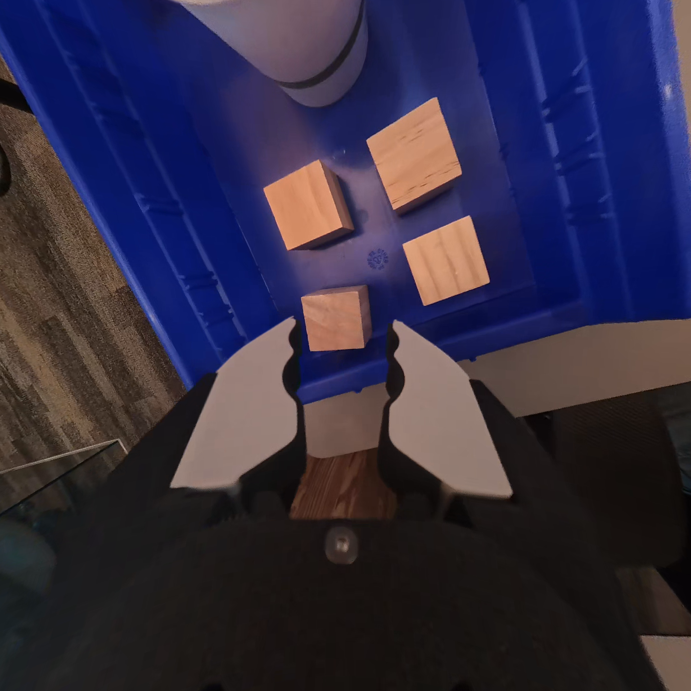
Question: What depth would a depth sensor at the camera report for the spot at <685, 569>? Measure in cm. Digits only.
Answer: 34.0

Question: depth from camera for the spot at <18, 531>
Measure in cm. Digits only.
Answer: 124.0

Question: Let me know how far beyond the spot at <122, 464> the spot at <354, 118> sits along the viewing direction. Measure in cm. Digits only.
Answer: 12.3

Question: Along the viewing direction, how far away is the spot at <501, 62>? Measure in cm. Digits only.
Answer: 14.4

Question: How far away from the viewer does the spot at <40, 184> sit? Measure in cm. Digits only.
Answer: 113.7

